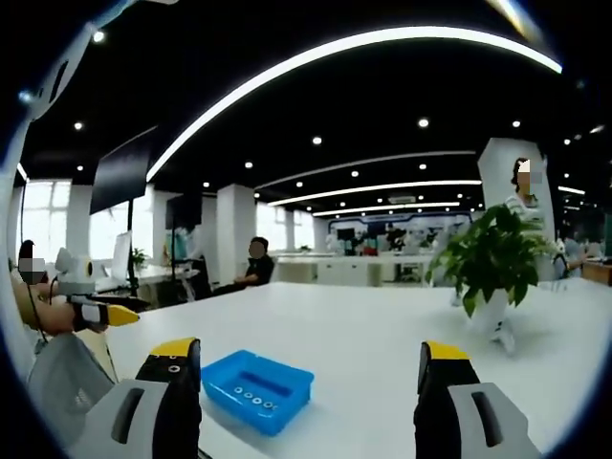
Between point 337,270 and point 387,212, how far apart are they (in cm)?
301.7

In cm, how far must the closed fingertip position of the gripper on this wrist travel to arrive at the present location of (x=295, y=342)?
41.7

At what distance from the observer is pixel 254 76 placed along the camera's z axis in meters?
1.169

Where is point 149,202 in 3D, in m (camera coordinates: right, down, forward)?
(-3.268, -0.894, 3.143)

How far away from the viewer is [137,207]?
9.510ft

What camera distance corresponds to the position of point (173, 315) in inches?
25.21

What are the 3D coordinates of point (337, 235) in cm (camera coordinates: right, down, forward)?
(73.1, -26.1, 525.1)

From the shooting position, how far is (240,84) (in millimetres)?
1244

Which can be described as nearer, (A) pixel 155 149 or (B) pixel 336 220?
(A) pixel 155 149

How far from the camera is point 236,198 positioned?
390.5 cm

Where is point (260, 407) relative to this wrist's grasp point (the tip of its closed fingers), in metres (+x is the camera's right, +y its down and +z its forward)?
(-0.081, 0.195, 0.114)

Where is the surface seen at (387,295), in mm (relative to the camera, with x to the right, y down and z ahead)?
(381, 238, 910)

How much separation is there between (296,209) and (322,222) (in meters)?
0.771

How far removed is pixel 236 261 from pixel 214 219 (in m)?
1.354

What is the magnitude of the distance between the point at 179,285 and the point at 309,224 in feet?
12.581

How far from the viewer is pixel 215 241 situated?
439.0cm

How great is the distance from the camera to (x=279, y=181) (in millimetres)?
4213

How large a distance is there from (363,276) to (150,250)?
3962 millimetres

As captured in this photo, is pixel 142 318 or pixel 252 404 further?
pixel 142 318

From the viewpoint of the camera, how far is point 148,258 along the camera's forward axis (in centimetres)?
311.8

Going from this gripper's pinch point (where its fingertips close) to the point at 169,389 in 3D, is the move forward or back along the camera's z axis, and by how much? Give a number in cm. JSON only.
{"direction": "back", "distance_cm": 7.6}

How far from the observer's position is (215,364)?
28.8cm

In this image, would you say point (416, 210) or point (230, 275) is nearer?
point (230, 275)

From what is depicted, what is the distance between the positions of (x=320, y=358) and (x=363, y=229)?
5049mm

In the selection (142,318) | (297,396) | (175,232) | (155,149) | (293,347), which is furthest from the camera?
(155,149)

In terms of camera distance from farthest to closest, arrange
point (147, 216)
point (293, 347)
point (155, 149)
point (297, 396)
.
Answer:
point (147, 216) → point (155, 149) → point (293, 347) → point (297, 396)

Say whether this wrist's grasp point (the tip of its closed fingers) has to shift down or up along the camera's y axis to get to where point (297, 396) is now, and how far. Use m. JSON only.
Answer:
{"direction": "down", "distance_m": 0.150}
